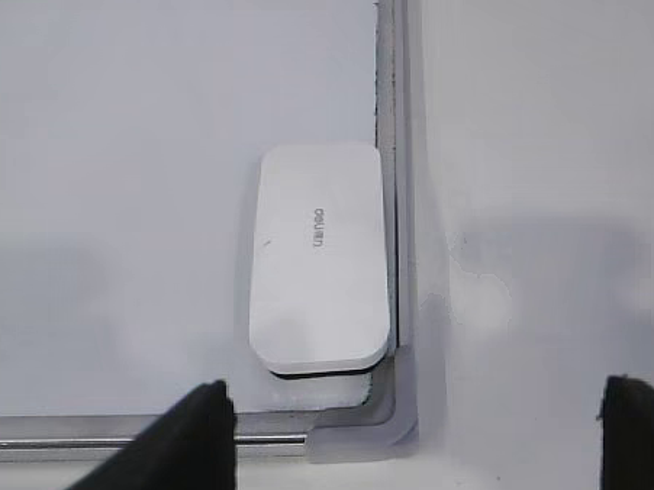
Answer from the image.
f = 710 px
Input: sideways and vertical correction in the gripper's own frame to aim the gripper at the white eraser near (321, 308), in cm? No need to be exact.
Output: You'd move 4cm left and 7cm down.
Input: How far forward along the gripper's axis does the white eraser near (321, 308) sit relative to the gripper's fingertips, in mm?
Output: The white eraser near (321, 308): 181mm.
